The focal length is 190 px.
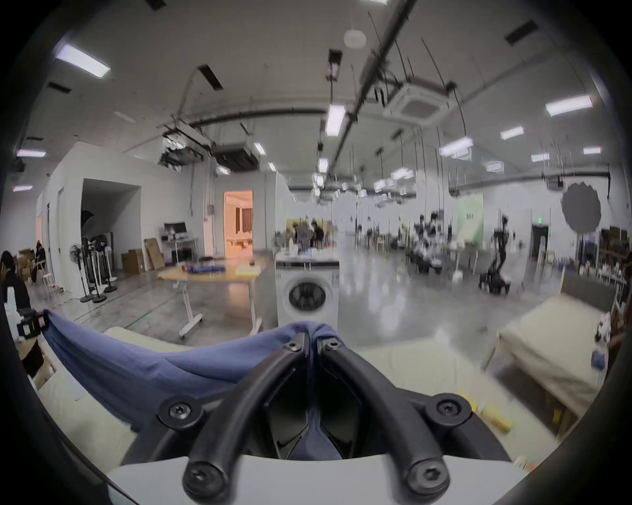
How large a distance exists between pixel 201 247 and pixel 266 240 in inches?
90.89

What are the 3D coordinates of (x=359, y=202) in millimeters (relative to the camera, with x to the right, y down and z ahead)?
(1858, -2178, 7770)

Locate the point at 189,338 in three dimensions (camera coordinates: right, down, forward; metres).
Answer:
(-1.339, 0.897, 1.543)

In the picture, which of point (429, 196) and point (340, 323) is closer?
point (340, 323)

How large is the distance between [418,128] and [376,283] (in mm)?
6521

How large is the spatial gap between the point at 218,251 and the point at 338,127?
566.8 centimetres

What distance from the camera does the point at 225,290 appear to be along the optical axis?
10.193ft

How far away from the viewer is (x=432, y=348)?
0.738 m

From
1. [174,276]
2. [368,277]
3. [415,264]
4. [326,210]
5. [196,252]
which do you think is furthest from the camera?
[326,210]

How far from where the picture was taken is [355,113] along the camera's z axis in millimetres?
3239

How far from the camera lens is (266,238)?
6427 mm

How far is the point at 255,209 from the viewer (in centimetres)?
629.0

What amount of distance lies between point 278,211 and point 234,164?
7.519ft

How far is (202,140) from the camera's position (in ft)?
12.066

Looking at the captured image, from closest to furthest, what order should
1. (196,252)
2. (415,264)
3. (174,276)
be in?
(174,276) < (415,264) < (196,252)

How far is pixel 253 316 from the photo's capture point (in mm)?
1754

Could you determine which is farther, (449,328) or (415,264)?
(415,264)

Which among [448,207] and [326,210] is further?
[326,210]

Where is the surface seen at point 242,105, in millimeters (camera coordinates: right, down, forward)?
(-2391, -4817, 4528)

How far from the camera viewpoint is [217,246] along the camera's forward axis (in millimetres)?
6267

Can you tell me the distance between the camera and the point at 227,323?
1.956 m

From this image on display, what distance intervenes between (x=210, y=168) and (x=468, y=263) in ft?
28.954

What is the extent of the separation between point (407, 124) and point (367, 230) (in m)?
4.773
